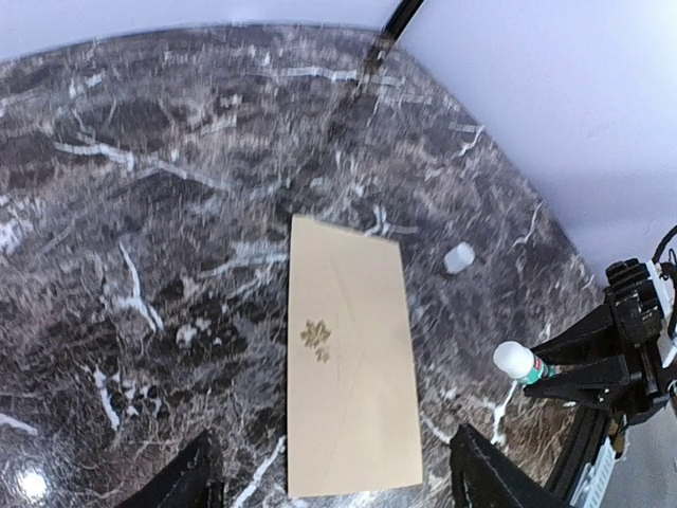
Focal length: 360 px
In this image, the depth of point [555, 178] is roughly 60.9 centimetres.
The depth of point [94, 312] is 20.5 centimetres.
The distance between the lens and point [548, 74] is 53.7 centimetres.
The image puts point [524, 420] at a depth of 31.4 centimetres.
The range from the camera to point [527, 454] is 29.4 centimetres.
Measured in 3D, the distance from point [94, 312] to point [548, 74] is 75.6 centimetres.
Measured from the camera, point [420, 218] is 39.0 centimetres away.
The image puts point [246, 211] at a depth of 29.8 centimetres.
